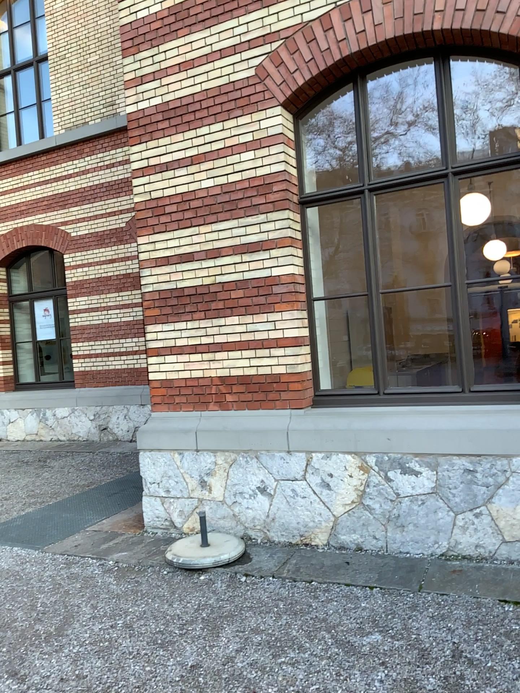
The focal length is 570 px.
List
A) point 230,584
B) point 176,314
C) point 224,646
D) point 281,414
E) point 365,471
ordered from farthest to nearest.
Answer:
point 176,314 → point 281,414 → point 365,471 → point 230,584 → point 224,646

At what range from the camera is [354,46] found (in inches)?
163

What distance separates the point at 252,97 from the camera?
4531 millimetres

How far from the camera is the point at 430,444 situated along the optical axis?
3959 millimetres

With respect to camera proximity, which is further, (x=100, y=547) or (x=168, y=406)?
(x=168, y=406)

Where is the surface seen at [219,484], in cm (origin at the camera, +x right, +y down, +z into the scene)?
(-32, 119, 468)

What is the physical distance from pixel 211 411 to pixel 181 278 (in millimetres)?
1153

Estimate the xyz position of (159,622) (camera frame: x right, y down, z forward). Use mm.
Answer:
(-570, 1634, 3297)

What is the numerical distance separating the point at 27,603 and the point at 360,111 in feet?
13.8

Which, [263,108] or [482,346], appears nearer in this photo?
[482,346]

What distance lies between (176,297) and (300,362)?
1.24 metres

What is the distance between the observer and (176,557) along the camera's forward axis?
4.09 m

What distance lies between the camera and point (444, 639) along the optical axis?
2.86 m

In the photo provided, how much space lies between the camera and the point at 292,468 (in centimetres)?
437

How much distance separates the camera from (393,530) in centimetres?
406

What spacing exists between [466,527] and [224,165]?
3255 millimetres

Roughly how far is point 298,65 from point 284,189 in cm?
93

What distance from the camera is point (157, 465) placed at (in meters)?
4.95

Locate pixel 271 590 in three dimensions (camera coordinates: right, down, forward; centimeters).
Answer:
(8, 158, 359)

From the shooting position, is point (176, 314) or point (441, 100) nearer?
point (441, 100)

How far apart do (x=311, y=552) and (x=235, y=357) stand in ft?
5.26

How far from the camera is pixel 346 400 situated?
4344 millimetres

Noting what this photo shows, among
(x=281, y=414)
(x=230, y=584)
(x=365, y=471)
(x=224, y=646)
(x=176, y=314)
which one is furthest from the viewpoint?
(x=176, y=314)
